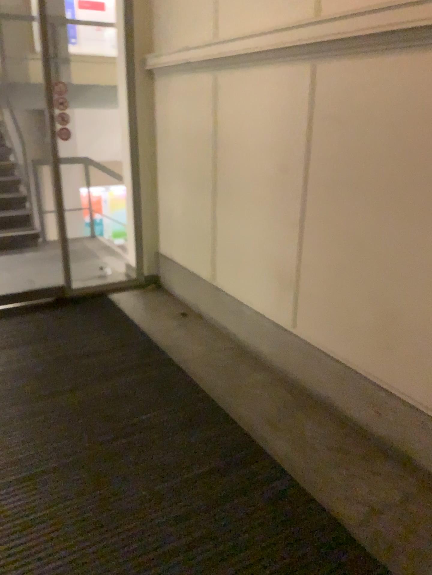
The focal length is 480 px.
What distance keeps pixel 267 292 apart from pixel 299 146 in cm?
87

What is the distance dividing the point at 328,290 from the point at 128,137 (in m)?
2.57

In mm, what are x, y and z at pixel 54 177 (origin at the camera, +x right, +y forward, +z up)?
(-1196, 3586, 772)

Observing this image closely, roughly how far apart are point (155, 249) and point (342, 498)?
112 inches

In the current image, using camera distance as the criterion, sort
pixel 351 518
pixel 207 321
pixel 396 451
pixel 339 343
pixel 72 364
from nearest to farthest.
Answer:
pixel 351 518, pixel 396 451, pixel 339 343, pixel 72 364, pixel 207 321

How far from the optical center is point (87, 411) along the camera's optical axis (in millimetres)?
2471

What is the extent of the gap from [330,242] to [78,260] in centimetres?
327

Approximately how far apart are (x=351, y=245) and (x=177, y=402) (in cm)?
120

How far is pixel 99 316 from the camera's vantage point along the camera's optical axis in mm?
3617

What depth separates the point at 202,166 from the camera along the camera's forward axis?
3.29m

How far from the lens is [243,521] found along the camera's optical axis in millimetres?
1809

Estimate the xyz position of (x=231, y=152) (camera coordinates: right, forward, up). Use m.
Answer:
(0.10, 2.95, 0.79)

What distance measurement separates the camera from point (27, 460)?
2119mm

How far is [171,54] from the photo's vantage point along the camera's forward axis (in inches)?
132

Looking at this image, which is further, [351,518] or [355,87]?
[355,87]

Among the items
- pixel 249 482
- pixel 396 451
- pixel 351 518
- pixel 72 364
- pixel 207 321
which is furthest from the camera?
pixel 207 321

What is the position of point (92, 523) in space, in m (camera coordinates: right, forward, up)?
(-0.46, 1.80, -0.90)

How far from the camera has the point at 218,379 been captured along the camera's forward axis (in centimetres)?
278

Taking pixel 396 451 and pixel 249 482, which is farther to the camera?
pixel 396 451

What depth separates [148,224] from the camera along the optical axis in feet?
14.0

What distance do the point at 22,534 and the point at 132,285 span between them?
263cm

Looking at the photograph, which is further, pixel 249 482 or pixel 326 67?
pixel 326 67

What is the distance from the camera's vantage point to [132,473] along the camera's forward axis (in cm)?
205
